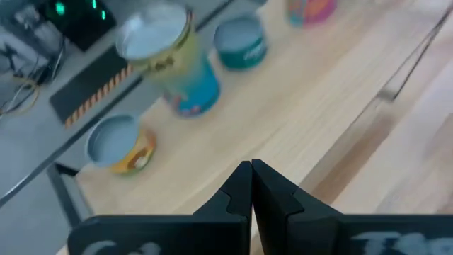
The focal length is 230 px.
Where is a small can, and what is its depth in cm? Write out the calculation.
Position in the image: (120, 145)
Endpoints: (92, 129), (149, 158)
Apparent size = √((149 − 92)² + (158 − 129)²) = 64 px
Real size ≈ 6.4 cm
Depth = focal length × real size / apparent size = 230 × 6.4 / 64 = 23.0 cm
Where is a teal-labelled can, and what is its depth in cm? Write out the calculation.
Position in the image: (239, 38)
Endpoints: (233, 19), (249, 67)
Apparent size = √((249 − 233)² + (67 − 19)²) = 51 px
Real size ≈ 6.3 cm
Depth = focal length × real size / apparent size = 230 × 6.3 / 51 = 28.4 cm
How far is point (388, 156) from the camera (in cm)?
32.3
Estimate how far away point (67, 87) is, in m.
1.947
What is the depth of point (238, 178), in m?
0.084
